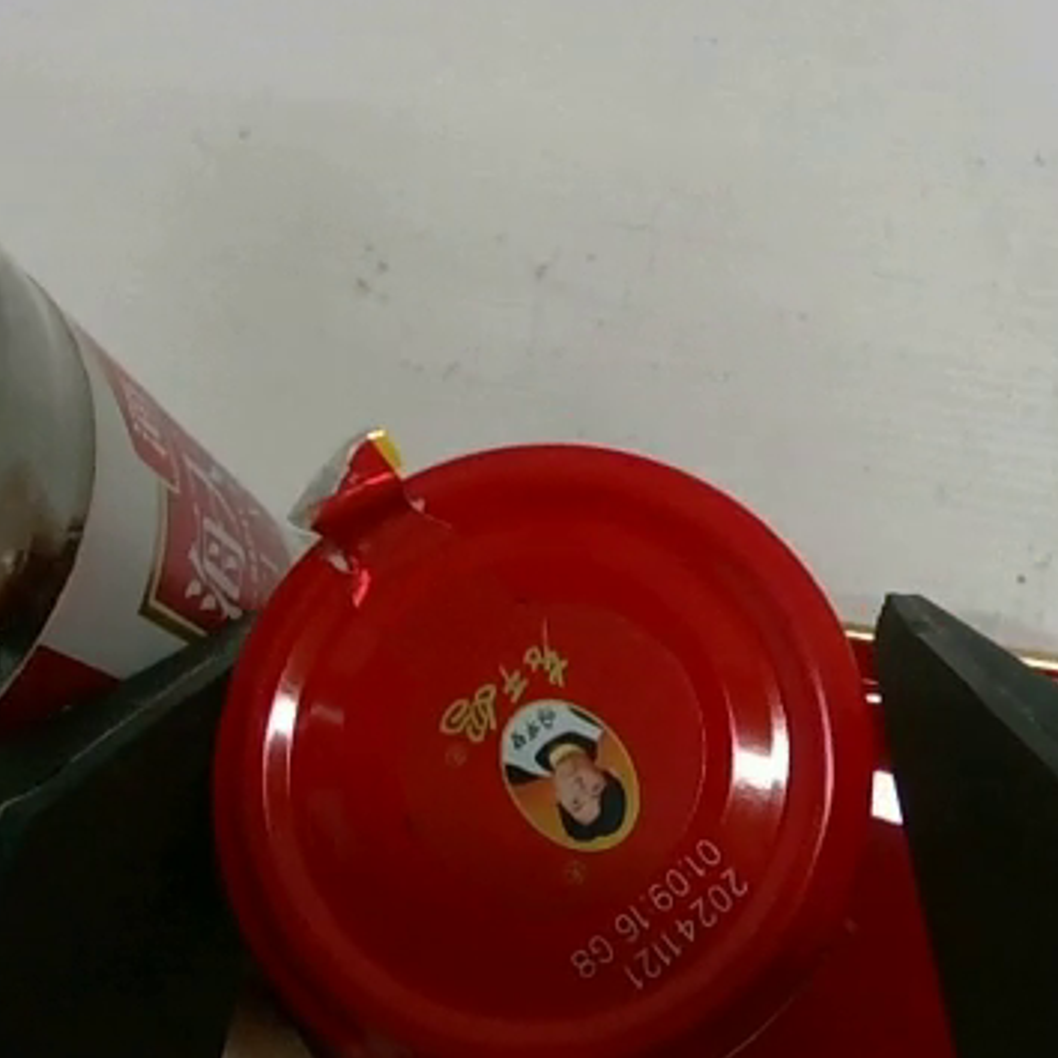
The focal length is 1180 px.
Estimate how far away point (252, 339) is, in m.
0.290
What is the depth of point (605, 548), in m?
0.113
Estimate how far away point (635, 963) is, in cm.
9.9
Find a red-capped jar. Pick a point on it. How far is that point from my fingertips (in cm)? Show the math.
Where the fingertips would meet: at (587, 629), depth ~ 14.9 cm
Red-capped jar: at (545, 751), depth ~ 10.5 cm
Ahead = object depth - fingertip depth = 10.5 - 14.9 = -4.4 cm
Right of the fingertips ~ -0.2 cm
Down from the fingertips ~ 0.5 cm
Total distance = sqrt(ahead**2 + right**2 + down**2) = sqrt((-4.4)**2 + (-0.2)**2 + 0.5**2) = 4.4 cm
